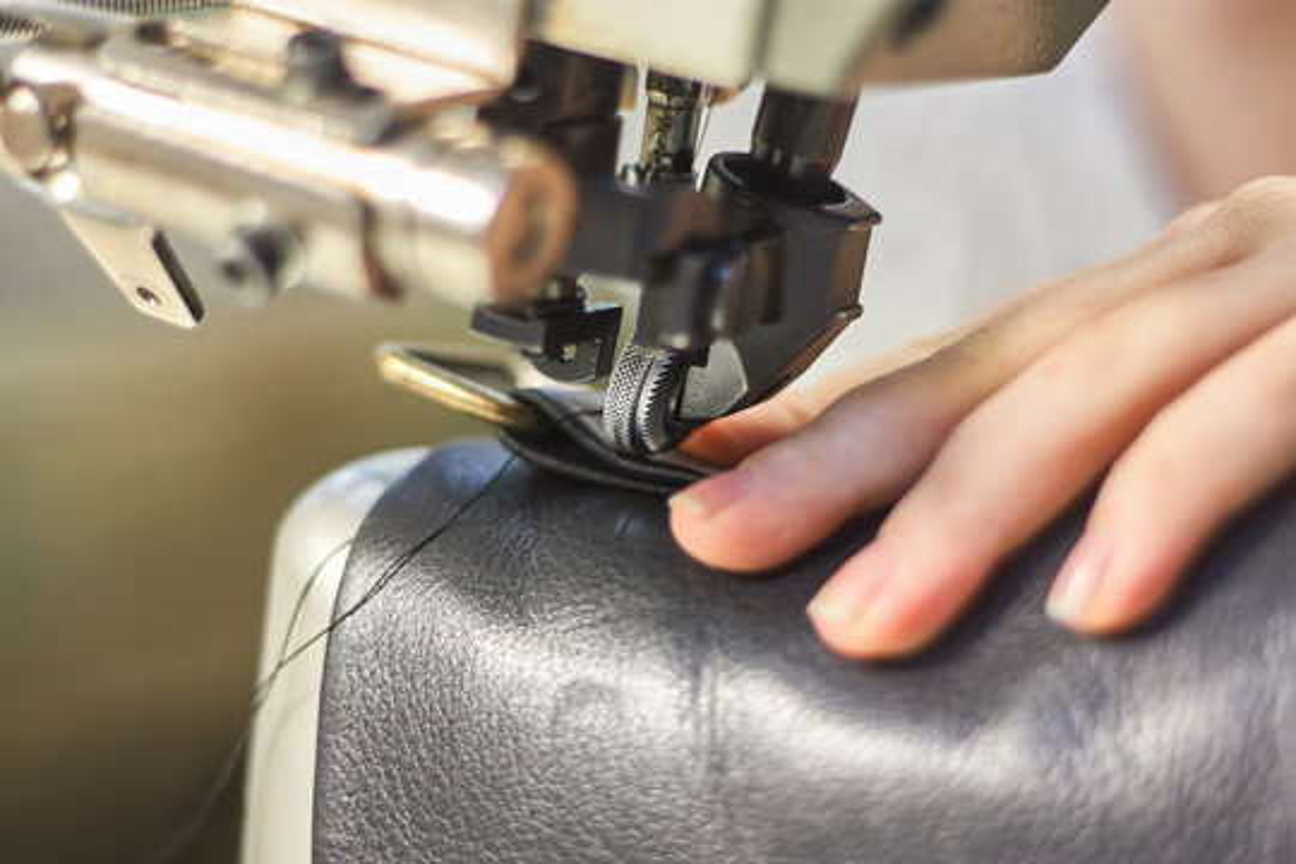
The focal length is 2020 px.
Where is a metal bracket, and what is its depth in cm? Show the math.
Pixel: (140, 265)
Edges: (63, 207), (200, 320)
Span in the image = sqrt((200 - 63)**2 + (320 - 207)**2) = 178 px
Physical span ~ 2.4 cm
Distance from the camera = focal length * physical span / span in the image = 2020 * 2.4 / 178 = 27.2 cm
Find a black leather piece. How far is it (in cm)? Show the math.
Pixel: (594, 447)
Edges: (514, 397), (690, 483)
Span in the image = sqrt((690 - 514)**2 + (483 - 397)**2) = 196 px
Physical span ~ 3.0 cm
Distance from the camera = focal length * physical span / span in the image = 2020 * 3.0 / 196 = 30.9 cm
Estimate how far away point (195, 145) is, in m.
0.237
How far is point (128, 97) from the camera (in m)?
0.243
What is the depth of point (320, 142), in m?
0.231
